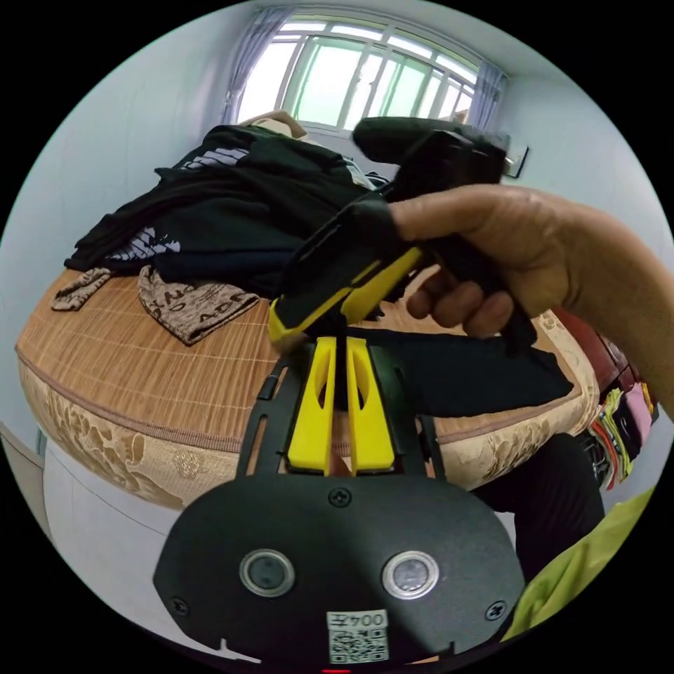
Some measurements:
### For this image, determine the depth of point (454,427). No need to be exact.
Its depth is about 258 mm.

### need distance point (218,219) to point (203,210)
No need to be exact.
Close to 43 mm.

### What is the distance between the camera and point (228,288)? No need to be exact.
The camera is 333 mm from point (228,288).

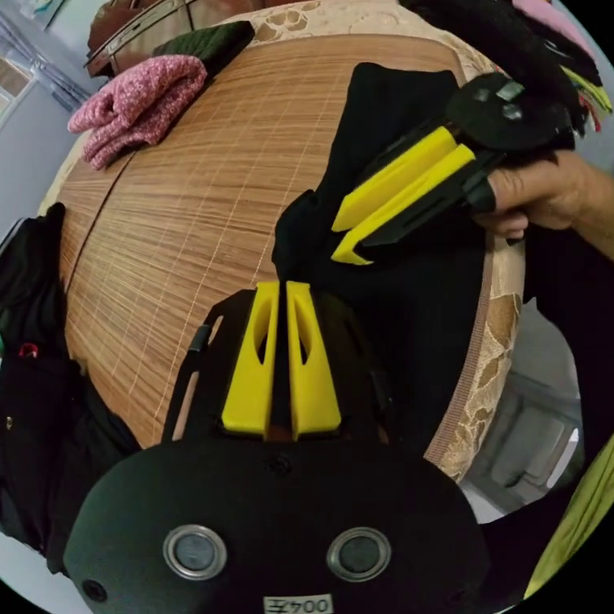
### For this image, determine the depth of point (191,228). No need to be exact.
Its depth is about 306 mm.

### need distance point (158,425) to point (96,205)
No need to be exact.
Close to 573 mm.

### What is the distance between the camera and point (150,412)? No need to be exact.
The camera is 270 mm from point (150,412).

